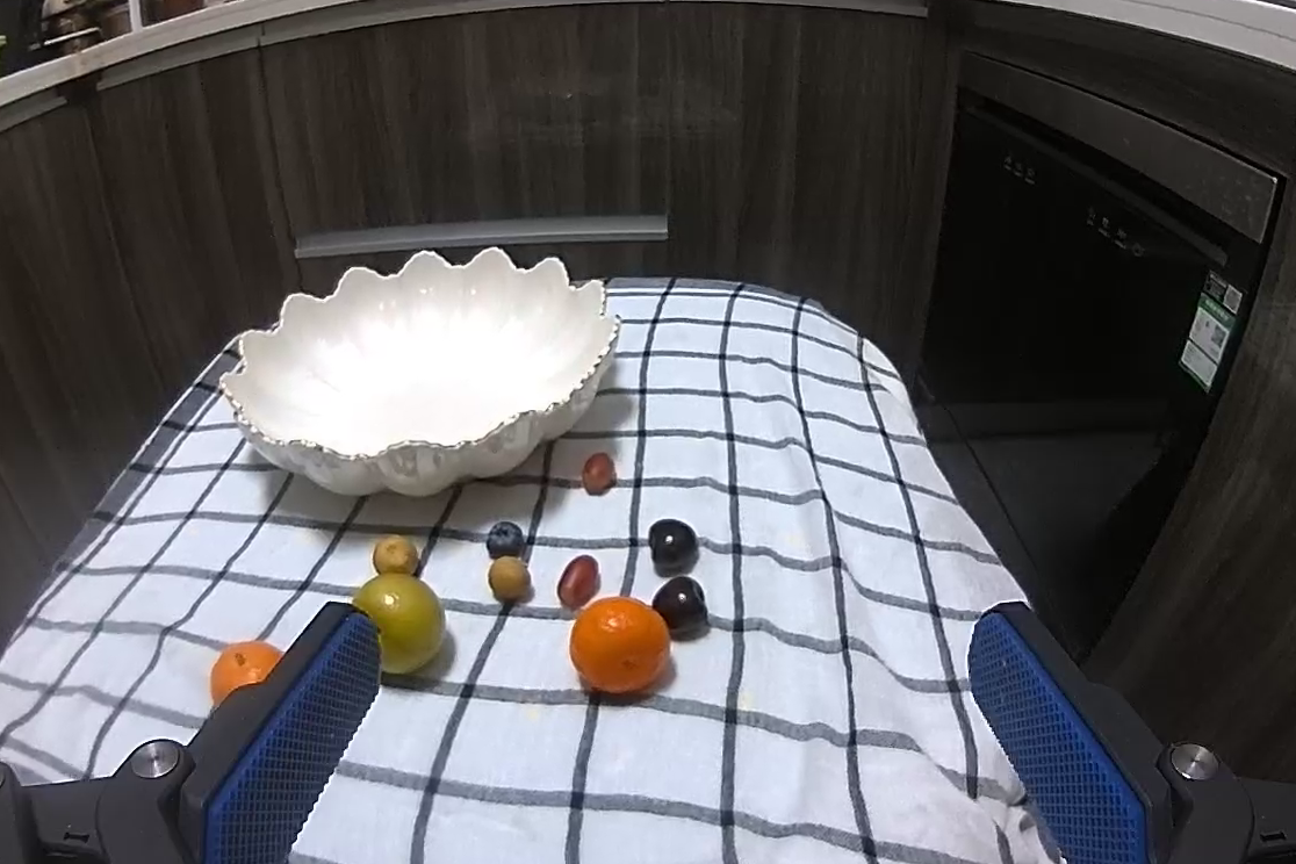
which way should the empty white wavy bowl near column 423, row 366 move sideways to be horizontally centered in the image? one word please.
Right.
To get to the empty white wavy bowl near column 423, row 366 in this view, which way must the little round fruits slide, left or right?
Left.
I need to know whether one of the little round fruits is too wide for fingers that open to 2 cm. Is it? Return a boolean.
True
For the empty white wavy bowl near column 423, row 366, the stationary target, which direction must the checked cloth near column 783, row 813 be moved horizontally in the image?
Left.
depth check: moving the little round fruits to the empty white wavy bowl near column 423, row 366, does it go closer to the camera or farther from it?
Farther.
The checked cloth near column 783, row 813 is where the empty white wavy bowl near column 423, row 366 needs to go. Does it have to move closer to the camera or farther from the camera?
Closer.
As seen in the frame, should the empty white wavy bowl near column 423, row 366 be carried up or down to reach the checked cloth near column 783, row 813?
Down.
